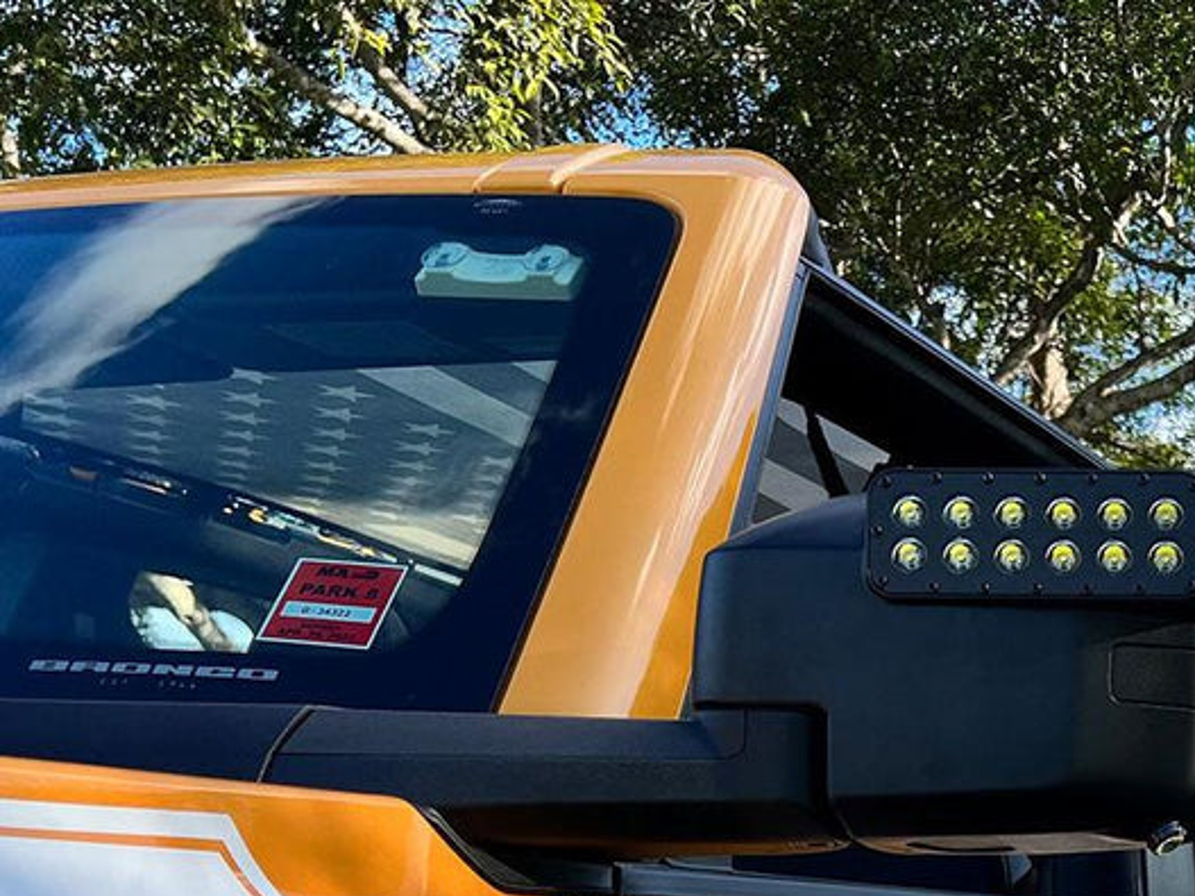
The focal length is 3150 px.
the led light pod distance to camera	1.32 metres
the spot at pixel (611, 563) distance from viewpoint	1.63 metres
farther from lens, the spot at pixel (314, 470) or the black plastic housing near (976, 692)	the spot at pixel (314, 470)
viewer distance to the black mirror arm	1.38 metres
sensor-to-black side mirror housing near (876, 695) distance	1.32 metres
sensor-to-spot at pixel (1189, 595) distance	1.30 metres
